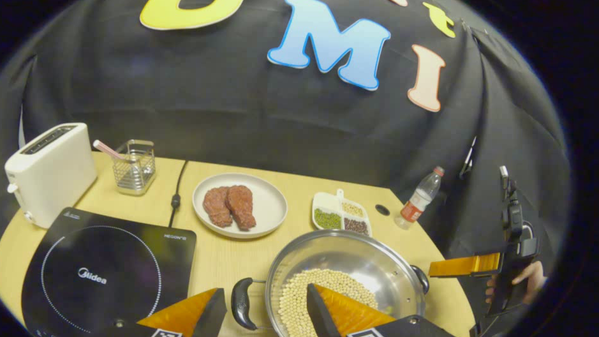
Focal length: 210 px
What's the difference between how far pixel (418, 265) is and how far the steel pot near (370, 262) is from the camera? No need to be exact. Say it as you would aloud.
=> nine centimetres
Give me the depth of the black induction cooktop near (107, 275). No need to be exact. Say it as you would aloud.
=> fourteen centimetres
Is it the case that pixel (142, 296) is closer to the camera than pixel (93, 198)? Write 1 for yes and 0 for no.
=> 1
What's the distance between the black induction cooktop near (107, 275) and the steel pot near (370, 262)? No need to be exact. Say it as you would aloud.
=> forty-five centimetres
So how far away from us is pixel (305, 220) in this picture? No need to be exact. Say it as you would aloud.
=> forty-eight centimetres
distance camera pixel (409, 125)
No need to be exact. Say it as you would aloud.
=> seventy-two centimetres
Nearer to camera: pixel (284, 101), or pixel (203, 247)?
=> pixel (203, 247)
